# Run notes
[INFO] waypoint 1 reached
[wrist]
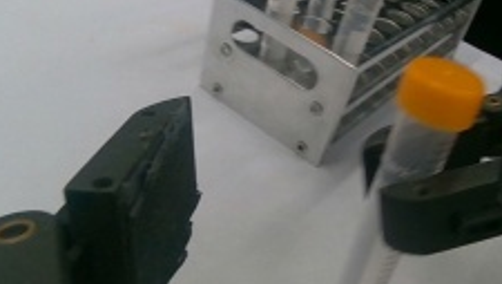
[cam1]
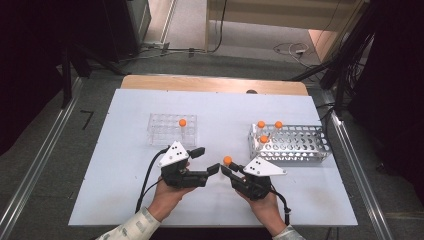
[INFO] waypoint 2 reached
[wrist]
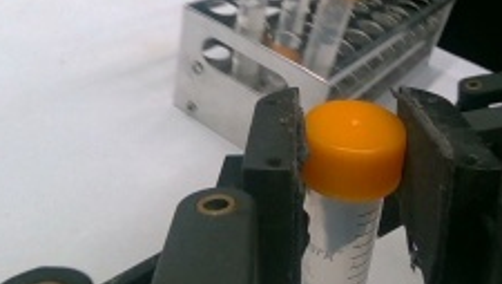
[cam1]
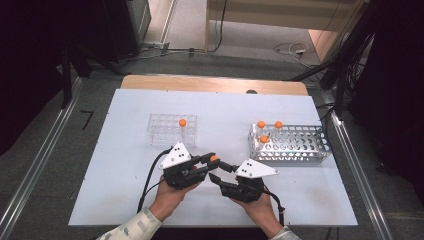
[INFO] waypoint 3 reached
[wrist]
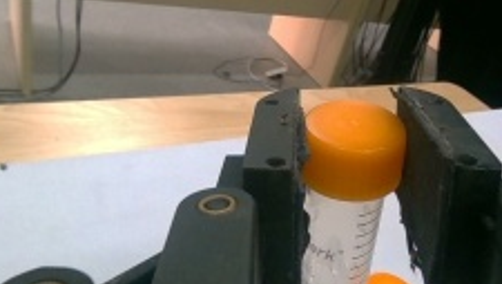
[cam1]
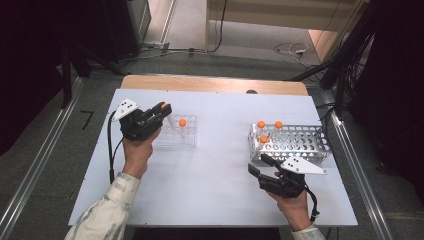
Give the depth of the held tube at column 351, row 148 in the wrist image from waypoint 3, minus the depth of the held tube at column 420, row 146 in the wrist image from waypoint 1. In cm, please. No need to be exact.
-3
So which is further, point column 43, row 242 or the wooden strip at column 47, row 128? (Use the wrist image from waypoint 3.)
wooden strip at column 47, row 128
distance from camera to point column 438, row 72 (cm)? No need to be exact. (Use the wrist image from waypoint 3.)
153
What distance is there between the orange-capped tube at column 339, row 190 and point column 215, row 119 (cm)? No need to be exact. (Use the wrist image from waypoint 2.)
22
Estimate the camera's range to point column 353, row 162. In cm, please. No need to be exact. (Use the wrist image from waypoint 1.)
31
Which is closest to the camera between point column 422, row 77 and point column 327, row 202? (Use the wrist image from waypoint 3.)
point column 327, row 202
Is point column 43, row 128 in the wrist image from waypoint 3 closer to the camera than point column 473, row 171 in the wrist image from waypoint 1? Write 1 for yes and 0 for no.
0
